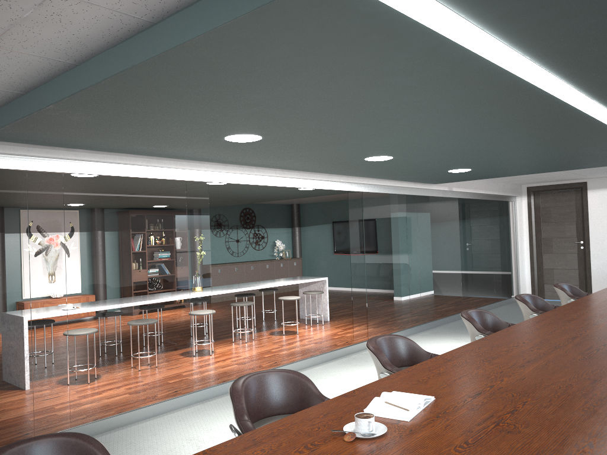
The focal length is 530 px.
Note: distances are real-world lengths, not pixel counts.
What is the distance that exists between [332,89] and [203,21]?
2.75ft

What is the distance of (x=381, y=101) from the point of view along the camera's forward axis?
265 cm

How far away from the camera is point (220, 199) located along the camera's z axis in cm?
870

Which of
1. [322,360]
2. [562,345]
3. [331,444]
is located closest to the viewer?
[331,444]

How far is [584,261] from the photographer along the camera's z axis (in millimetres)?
9346

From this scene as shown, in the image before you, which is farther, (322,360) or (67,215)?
(322,360)

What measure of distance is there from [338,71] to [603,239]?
8674 mm

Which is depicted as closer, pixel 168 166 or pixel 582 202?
pixel 168 166

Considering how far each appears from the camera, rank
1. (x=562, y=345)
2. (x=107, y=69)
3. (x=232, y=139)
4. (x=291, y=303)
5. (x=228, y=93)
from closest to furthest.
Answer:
(x=107, y=69)
(x=228, y=93)
(x=562, y=345)
(x=232, y=139)
(x=291, y=303)

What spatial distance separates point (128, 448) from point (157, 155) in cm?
210

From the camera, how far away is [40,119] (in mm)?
2751

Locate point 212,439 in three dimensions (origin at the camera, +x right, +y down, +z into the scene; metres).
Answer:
(-0.62, 1.45, 3.60)

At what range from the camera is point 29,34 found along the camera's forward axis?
2037mm

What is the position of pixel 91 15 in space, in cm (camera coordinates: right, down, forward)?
(-76, -76, 190)

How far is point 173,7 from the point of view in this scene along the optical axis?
6.09 ft

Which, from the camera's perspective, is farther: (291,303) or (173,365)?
(291,303)

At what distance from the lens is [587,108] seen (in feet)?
9.54

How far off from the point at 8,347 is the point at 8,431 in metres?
0.53

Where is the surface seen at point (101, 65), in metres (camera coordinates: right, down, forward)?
(-0.83, -0.66, 2.15)

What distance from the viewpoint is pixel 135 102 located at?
249 centimetres

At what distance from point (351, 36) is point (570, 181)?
901cm

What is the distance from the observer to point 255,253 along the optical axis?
42.3ft

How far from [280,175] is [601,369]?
3.40m
